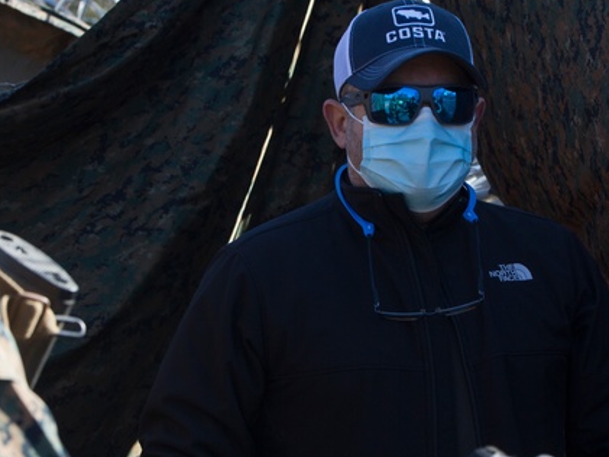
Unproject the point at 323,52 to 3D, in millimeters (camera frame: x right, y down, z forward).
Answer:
(51, -476, 4240)

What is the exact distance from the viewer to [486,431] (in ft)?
9.68

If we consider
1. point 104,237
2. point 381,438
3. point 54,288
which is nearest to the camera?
point 54,288

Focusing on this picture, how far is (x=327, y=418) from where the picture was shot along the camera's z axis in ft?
9.73

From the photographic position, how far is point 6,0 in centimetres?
678

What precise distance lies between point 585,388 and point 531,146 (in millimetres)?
1253

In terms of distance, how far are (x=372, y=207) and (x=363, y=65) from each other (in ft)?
1.00

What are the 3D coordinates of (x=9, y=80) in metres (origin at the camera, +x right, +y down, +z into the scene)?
(-1.28, -0.64, 6.83)

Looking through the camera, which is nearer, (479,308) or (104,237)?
(479,308)

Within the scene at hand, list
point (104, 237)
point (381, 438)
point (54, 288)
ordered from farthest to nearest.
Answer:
point (104, 237)
point (381, 438)
point (54, 288)

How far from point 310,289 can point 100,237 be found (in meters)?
1.19

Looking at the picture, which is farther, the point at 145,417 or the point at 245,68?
the point at 245,68

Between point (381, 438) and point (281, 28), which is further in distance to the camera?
point (281, 28)

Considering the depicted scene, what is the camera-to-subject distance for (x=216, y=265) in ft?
10.3

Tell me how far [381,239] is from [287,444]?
1.47 feet

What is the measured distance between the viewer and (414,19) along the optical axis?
3.23 meters

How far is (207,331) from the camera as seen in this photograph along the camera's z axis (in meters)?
3.03

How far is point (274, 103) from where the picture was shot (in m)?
4.20

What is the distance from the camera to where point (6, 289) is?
2.12 meters

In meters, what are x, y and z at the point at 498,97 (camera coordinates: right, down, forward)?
(0.54, -0.36, 4.32)

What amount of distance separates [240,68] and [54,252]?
0.69 m

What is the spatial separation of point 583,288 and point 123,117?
5.02ft

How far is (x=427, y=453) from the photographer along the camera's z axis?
2922 millimetres
